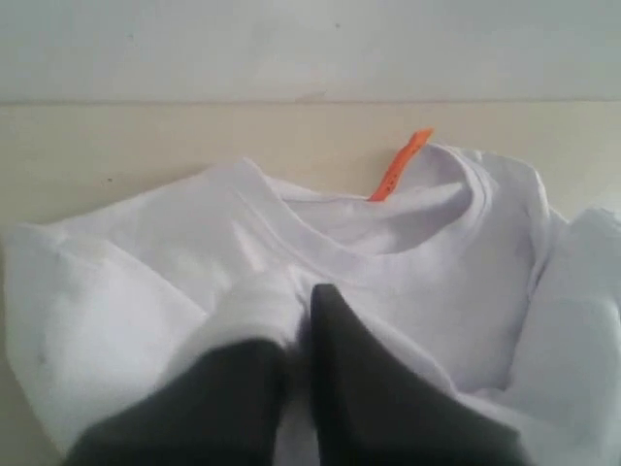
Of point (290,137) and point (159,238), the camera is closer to point (159,238).
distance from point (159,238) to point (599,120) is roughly 47.5 centimetres
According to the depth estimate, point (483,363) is 26.4 centimetres from the camera.
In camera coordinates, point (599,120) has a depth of 50.5 centimetres.
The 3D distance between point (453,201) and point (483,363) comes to 10.2 centimetres.
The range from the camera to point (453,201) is 31.1 centimetres.
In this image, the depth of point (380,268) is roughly 27.5 centimetres.
